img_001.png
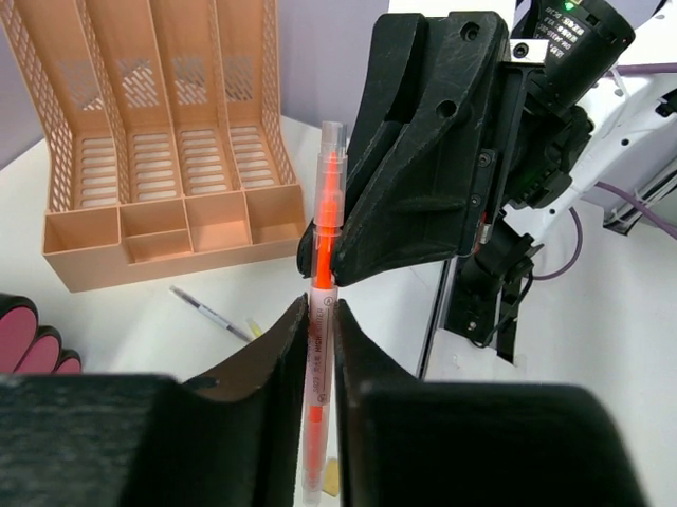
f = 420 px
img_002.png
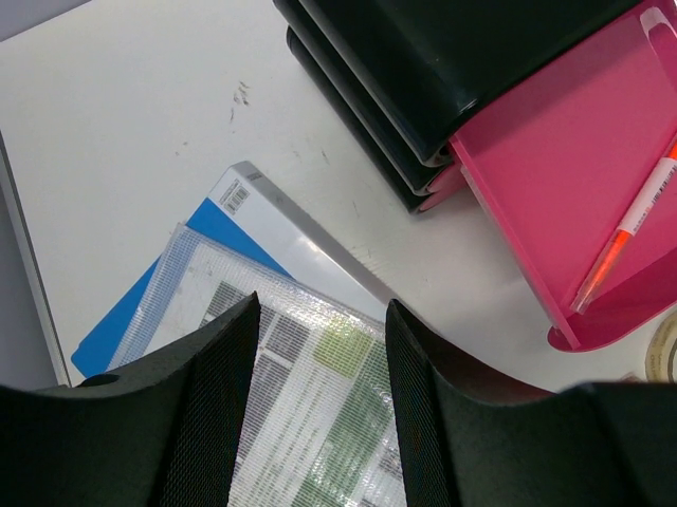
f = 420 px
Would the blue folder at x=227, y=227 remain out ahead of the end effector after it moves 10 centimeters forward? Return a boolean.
True
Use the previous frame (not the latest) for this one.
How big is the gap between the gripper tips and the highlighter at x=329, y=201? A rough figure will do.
Around 4 centimeters
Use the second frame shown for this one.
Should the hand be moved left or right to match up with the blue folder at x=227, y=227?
Left
